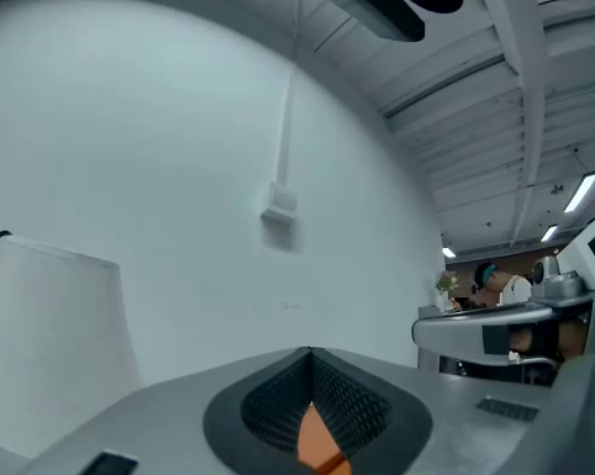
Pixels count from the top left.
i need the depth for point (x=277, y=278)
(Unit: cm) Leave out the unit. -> 46.0
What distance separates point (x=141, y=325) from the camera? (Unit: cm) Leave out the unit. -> 26.7
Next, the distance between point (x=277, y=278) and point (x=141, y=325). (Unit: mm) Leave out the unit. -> 310
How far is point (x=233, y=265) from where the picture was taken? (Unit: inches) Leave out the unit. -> 15.9
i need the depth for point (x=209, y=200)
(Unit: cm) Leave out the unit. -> 40.7
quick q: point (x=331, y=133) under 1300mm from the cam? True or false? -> true
